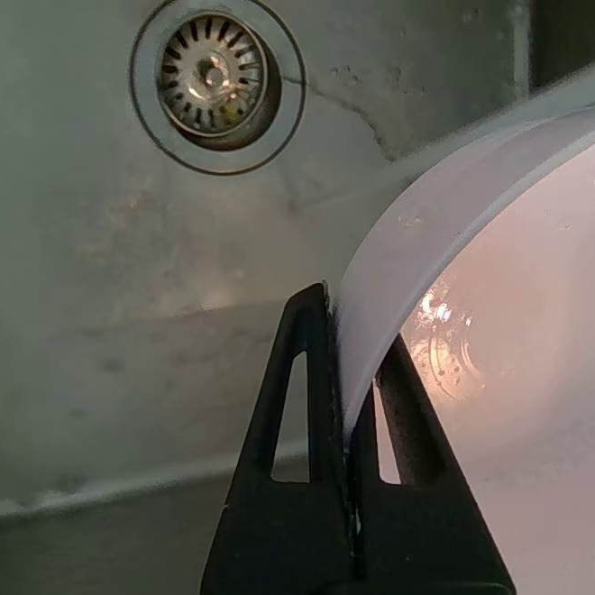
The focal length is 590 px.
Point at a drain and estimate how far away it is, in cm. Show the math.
Pixel: (219, 109)
Edges: (132, 86), (303, 86)
Apparent span = 303 − 132 = 171 px
Actual span ≈ 11.9 cm
Depth = focal length × actual span ÷ apparent span = 590 × 11.9 ÷ 171 = 41.1 cm
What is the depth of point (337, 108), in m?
0.429
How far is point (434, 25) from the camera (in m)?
0.429
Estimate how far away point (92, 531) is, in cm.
39.4
